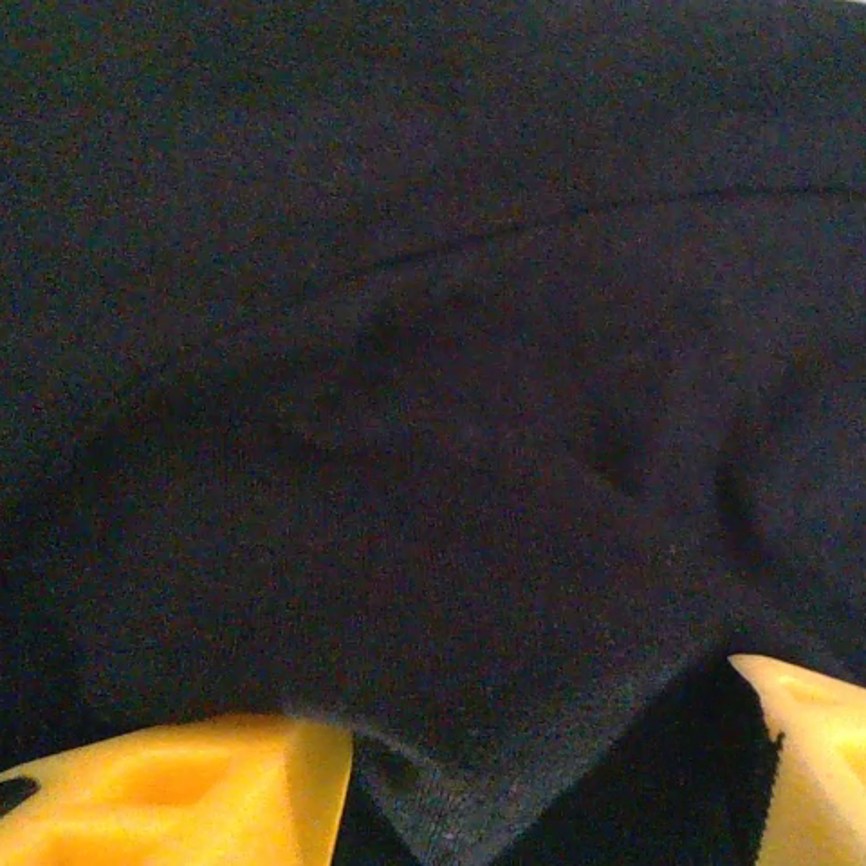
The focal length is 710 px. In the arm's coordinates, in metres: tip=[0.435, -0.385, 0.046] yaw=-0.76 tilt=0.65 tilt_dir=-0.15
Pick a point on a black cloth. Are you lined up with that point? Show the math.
Black cloth: at (448, 370)
Spot straight below the gripper: (530, 697)
Gap right in the image ≈ -0.001 m
Gap up in the image ≈ 0.043 m
Image right, in the arm's axes = (cos(yaw), sin(yaw)) = (cos(-0.76), sin(-0.76)) = (0.725, -0.689)
Image up, in the arm's axes = (-sin(yaw), cos(yaw)) = (0.689, 0.725)
Move = gap right × image right + gap up × image up = -0.001 × (0.725, -0.689) + 0.043 × (0.689, 0.725) = (0.029, 0.032) m
Target = tip + move = (0.435, -0.385) + (0.029, 0.032) = (0.464, -0.353) m
Length of the move = √(0.029² + 0.032²) = 0.043 m
Lined up (within 0.02 m)? 0.043 ≥ 0.02, so no
